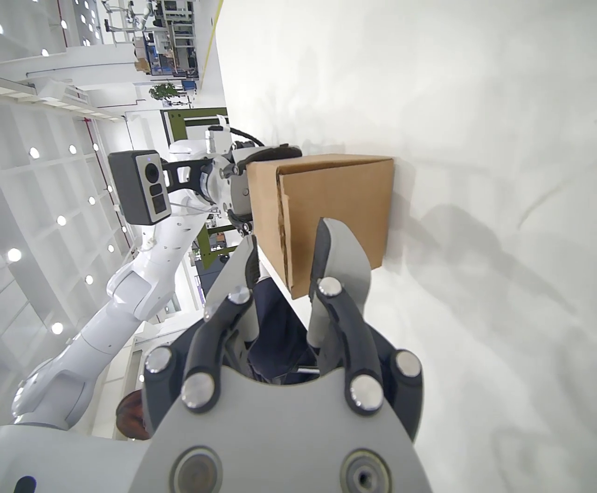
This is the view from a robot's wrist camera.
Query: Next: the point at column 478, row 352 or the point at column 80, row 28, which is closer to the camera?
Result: The point at column 478, row 352.
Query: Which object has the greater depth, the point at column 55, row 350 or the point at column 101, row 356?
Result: The point at column 55, row 350.
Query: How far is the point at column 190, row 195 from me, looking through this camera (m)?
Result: 0.316 m.
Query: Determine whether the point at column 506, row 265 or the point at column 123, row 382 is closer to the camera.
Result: The point at column 506, row 265.
